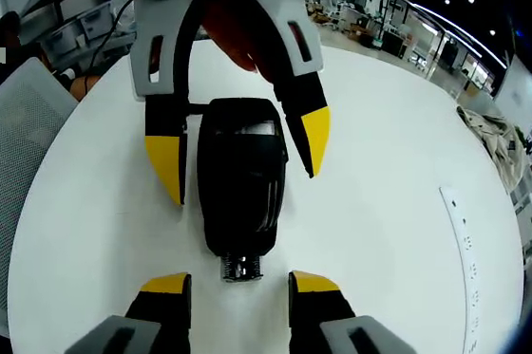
Question: Edge to edge, how wide is the case? Answer in a sentence.
Answer: The real width of the case is roughly 4.3 centimeters.

Question: What depth does the camera see the case at? Answer in a sentence.
Answer: Seen from the camera, the case lies at a depth of 9.0 centimeters.

